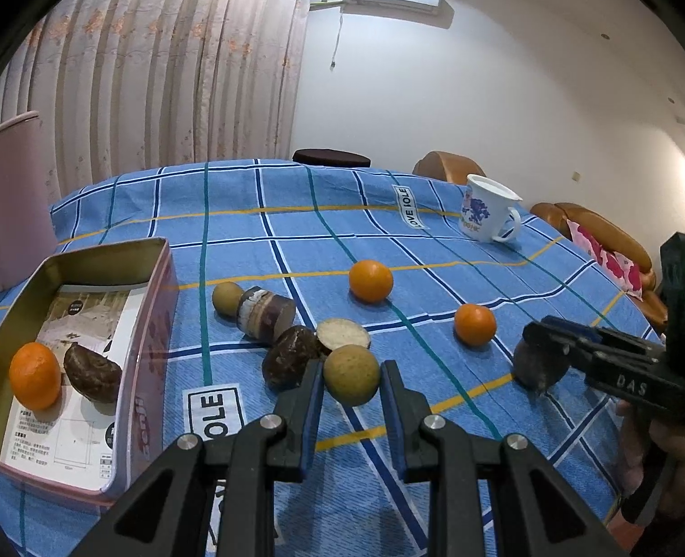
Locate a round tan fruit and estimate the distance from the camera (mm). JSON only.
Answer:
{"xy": [352, 376], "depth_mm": 107}

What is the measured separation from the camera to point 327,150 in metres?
2.23

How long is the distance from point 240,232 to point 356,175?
0.685ft

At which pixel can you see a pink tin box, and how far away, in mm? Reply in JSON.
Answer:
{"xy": [154, 348], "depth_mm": 133}

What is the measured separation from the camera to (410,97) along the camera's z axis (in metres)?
2.07

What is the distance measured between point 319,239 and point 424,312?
0.15 metres

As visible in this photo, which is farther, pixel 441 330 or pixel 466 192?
pixel 466 192

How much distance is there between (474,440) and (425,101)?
2683mm

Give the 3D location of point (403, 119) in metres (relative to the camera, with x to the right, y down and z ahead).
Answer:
(0.539, -1.458, 2.193)

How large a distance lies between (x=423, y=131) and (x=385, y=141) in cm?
36.9

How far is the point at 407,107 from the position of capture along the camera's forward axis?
212.6cm

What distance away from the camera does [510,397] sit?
6.36 inches

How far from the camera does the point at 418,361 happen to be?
18.6cm

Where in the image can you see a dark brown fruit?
(92,377)

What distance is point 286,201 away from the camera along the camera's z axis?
380mm

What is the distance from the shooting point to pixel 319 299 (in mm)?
229

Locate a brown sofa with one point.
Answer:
[608, 235]

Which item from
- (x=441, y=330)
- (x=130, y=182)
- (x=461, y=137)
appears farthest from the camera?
(x=461, y=137)

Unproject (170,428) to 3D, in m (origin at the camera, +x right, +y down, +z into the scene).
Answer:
(-0.096, 0.080, 0.115)

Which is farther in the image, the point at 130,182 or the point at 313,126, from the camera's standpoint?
the point at 313,126

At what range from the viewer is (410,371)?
178 mm
